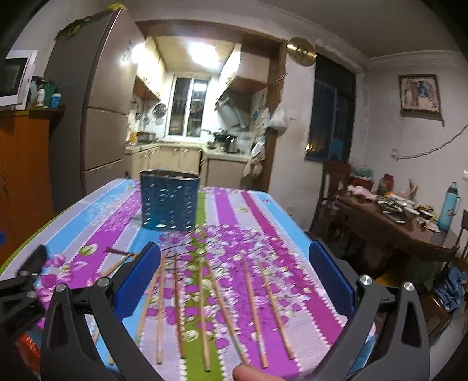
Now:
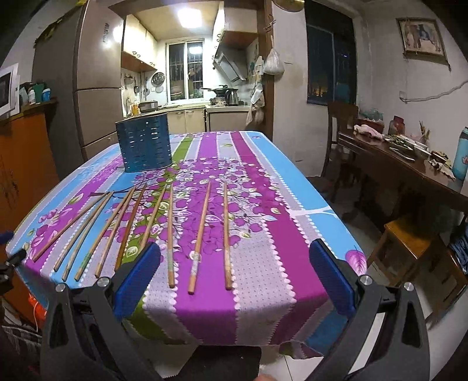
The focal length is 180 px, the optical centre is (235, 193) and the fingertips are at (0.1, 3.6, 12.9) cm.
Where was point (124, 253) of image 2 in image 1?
[183, 338]
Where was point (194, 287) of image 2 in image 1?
[266, 363]
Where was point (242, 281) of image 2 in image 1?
[299, 351]
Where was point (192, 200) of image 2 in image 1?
[233, 279]
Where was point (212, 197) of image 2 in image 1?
[251, 277]
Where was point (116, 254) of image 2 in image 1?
[174, 338]
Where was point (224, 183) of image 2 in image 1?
[257, 261]
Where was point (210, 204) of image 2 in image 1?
[252, 284]
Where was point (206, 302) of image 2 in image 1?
[277, 371]
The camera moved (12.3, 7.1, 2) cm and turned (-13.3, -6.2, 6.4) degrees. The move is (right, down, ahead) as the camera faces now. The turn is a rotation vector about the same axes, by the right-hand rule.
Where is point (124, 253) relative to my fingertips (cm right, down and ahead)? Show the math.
In image 1: (183, 338)
Lens distortion: too large to triangulate
Depth ≈ 20.1 cm
Right of the camera ≈ -15.0 cm
Down from the camera ≈ 8.1 cm
From the fingertips = (right, down, depth) - fingertips = (-15.0, 8.1, 20.1) - (0.1, 3.6, 12.9) = (-15.1, 4.5, 7.2) cm
Between the fingers? no
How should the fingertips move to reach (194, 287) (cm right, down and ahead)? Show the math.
In image 1: (266, 363)
Lens distortion: too large to triangulate
Depth ≈ 16.8 cm
Right of the camera ≈ -4.4 cm
Down from the camera ≈ 9.8 cm
From the fingertips = (right, down, depth) - fingertips = (-4.4, 9.8, 16.8) - (0.1, 3.6, 12.9) = (-4.5, 6.2, 3.9) cm
Between the fingers? no
